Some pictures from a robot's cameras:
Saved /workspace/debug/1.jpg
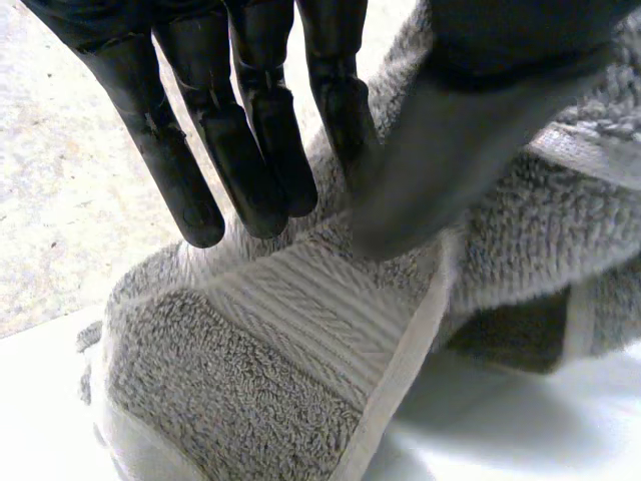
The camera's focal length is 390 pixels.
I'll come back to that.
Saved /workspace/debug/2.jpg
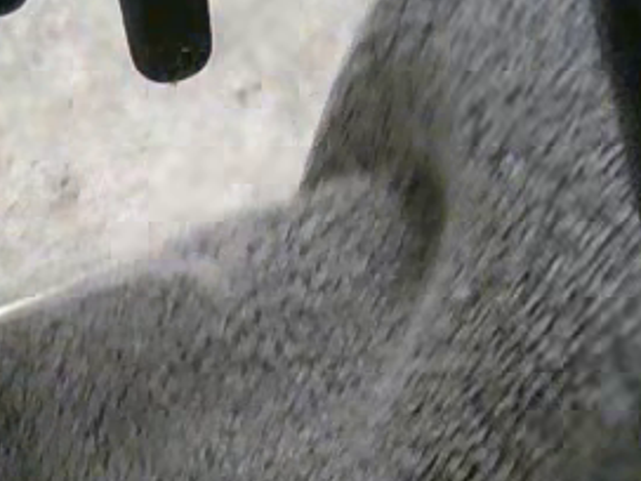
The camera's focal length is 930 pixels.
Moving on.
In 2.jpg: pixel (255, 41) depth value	85 centimetres
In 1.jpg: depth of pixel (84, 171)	55 centimetres
